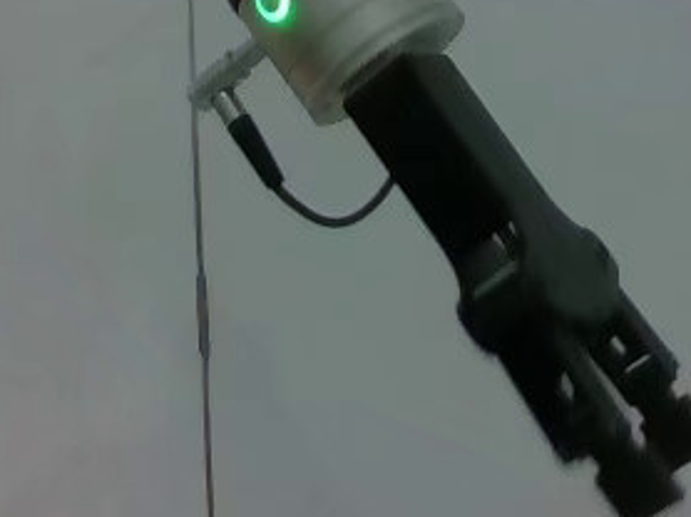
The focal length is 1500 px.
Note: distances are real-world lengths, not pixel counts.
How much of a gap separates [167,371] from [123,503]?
0.241 feet

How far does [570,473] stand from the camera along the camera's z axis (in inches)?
33.93

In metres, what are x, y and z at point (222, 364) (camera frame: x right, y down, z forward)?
(-0.066, 0.057, 0.816)

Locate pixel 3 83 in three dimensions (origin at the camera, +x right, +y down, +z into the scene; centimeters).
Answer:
(-17.7, -9.1, 78.3)

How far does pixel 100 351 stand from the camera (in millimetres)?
803

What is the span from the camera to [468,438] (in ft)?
2.782

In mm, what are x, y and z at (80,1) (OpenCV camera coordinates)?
(-139, -135, 788)

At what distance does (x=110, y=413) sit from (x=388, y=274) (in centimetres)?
16.8

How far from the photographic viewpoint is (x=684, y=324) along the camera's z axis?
2.853ft

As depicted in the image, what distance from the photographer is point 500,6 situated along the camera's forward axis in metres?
0.834

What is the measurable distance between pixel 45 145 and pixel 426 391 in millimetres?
247

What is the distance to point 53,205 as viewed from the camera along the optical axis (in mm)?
792

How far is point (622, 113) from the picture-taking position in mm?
852

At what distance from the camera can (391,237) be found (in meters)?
0.831

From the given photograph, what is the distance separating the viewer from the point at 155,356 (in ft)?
2.654

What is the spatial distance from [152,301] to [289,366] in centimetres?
8.3

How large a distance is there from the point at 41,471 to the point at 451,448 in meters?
0.224

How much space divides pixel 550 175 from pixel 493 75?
0.065 m
